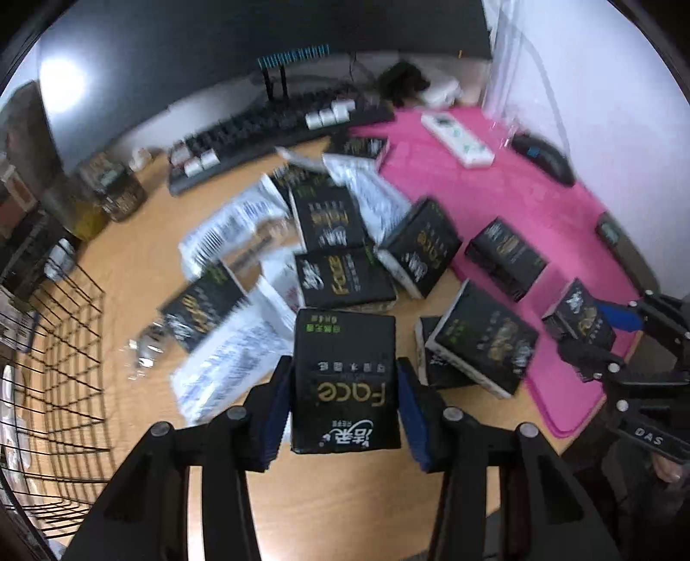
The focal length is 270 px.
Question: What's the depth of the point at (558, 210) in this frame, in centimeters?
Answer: Approximately 22.8 cm.

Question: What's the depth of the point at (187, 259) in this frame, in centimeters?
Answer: Approximately 19.7 cm.

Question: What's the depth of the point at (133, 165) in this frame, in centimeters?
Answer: Approximately 31.1 cm.

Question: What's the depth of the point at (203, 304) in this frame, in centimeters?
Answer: Approximately 16.5 cm.

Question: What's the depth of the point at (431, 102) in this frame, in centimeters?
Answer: Approximately 32.3 cm.

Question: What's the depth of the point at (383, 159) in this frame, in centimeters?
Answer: Approximately 25.1 cm.

